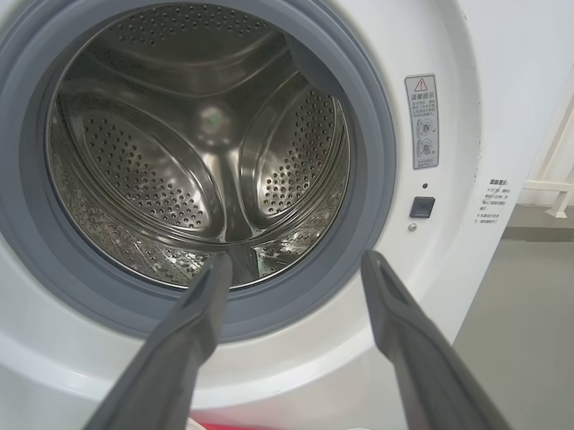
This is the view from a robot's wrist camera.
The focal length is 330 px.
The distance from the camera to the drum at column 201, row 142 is 0.632 m.
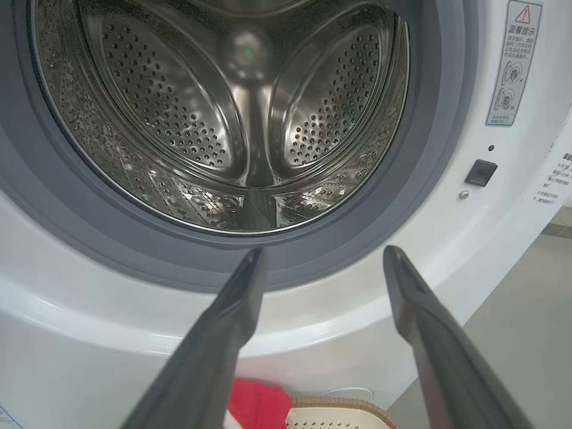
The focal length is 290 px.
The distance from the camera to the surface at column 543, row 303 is 0.885 m.
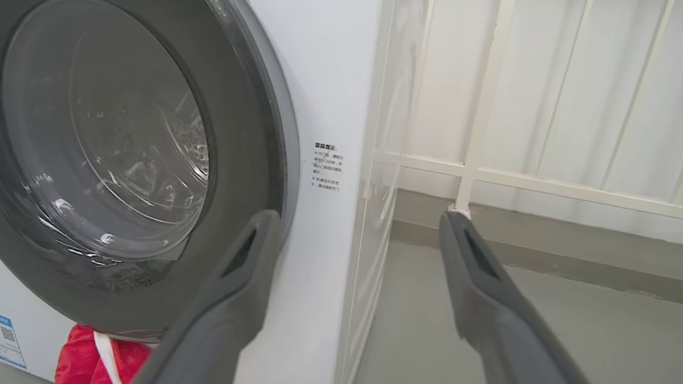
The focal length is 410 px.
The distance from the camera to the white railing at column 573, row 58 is 1.155 m.
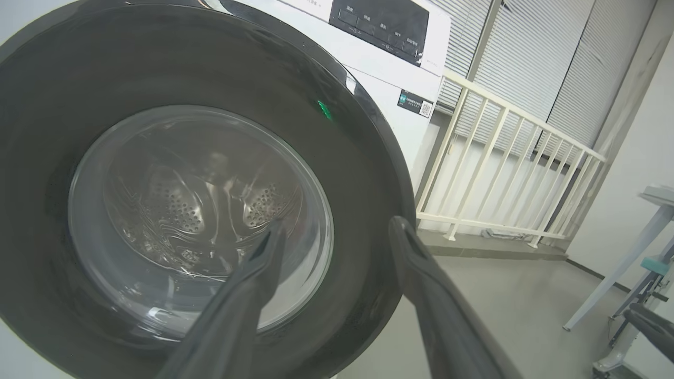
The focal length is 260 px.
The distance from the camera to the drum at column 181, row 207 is 0.374 m.
